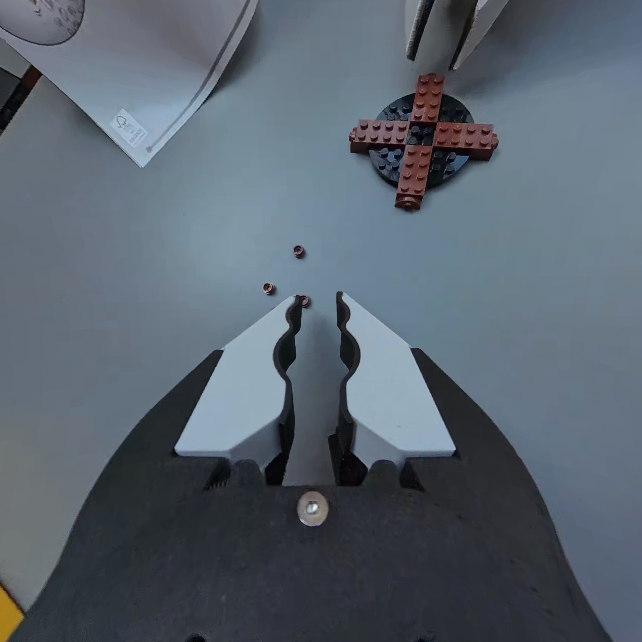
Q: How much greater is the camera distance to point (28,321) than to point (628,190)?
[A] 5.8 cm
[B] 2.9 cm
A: A
